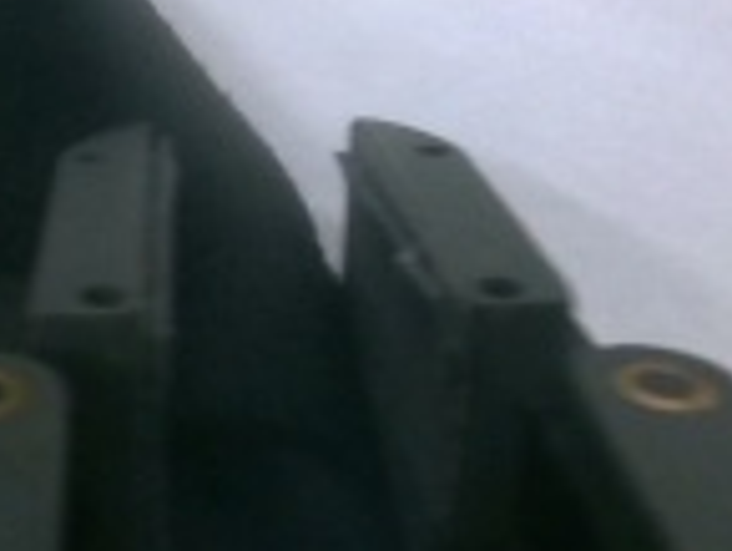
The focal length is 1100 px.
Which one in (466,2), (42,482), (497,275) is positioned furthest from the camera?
(466,2)

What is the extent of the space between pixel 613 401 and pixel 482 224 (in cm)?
1.9

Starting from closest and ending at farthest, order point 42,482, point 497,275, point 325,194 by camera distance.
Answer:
point 42,482, point 497,275, point 325,194

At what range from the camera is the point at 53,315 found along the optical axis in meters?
0.071

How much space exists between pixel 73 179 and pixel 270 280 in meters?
0.020

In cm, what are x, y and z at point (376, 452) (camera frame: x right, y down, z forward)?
(0.0, 1.4, 9.3)

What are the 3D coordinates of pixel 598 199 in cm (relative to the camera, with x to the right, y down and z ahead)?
(2.4, -0.9, 12.6)

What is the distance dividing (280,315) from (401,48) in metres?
0.049

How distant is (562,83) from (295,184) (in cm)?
3.8

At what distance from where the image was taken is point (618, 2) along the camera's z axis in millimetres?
136

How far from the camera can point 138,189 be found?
8.7cm

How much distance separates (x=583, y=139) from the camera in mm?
128

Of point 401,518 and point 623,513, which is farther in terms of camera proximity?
point 401,518

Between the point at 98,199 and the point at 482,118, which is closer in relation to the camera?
the point at 98,199

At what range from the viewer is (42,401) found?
6.4cm

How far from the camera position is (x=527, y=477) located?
0.079 metres

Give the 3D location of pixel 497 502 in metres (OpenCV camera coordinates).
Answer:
(0.009, 0.015, 0.081)

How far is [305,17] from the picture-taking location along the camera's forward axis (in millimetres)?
135

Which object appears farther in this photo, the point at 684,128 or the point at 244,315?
the point at 684,128

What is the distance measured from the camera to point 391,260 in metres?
0.086

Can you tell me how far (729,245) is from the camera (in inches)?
4.87
